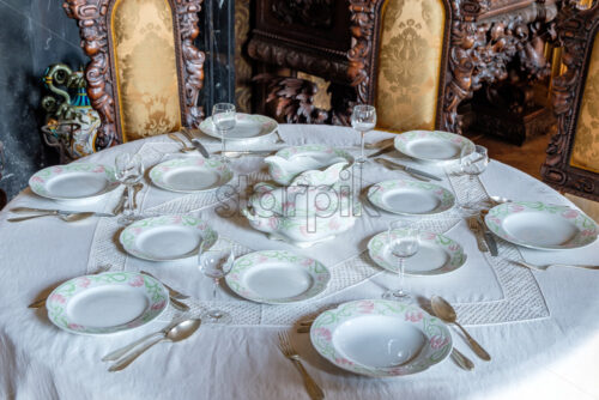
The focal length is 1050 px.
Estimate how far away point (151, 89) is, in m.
3.078
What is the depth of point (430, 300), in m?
1.985
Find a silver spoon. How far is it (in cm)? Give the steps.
Position in the image: (168, 335)
Edge pixels: (108, 369), (200, 320)
Span in the image = √((200 - 108)² + (369 - 320)²) = 104 px
Physical span ≈ 18.7 cm
Distance = focal length · physical span / span in the image = 1050 · 18.7 / 104 = 188.8 cm
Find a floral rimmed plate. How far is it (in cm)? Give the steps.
Position in the image: (381, 338)
Edge pixels: (310, 333), (452, 343)
Span in the image = √((452 - 310)² + (343 - 333)²) = 142 px
Physical span ≈ 25.2 cm
Distance = focal length · physical span / span in the image = 1050 · 25.2 / 142 = 186.3 cm
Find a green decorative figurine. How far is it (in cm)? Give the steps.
Position in the image: (68, 114)
Edge pixels: (59, 64), (77, 157)
Span in the image = √((77 - 59)² + (157 - 64)²) = 95 px
Physical span ≈ 35.7 cm
Distance = focal length · physical span / span in the image = 1050 · 35.7 / 95 = 394.6 cm
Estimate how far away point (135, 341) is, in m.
1.847
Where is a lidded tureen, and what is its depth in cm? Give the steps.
Position in the image: (302, 212)
Edge pixels: (242, 211), (361, 211)
Span in the image = 361 - 242 = 119 px
Physical span ≈ 24.3 cm
Distance = focal length · physical span / span in the image = 1050 · 24.3 / 119 = 214.4 cm
